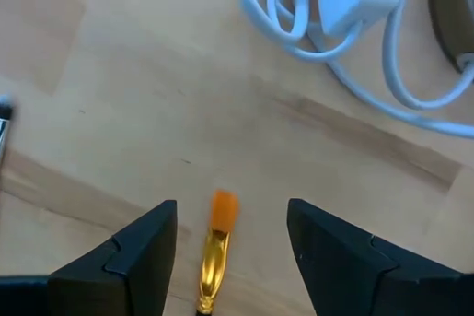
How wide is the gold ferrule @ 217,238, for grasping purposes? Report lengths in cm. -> about 1.0 centimetres
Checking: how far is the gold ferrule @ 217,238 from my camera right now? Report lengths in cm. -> about 13.8 centimetres
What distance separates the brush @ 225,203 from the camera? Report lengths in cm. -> about 13.8 centimetres
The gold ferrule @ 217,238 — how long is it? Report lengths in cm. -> about 3.9 centimetres
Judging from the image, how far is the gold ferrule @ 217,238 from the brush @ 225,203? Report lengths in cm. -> about 1.7 centimetres
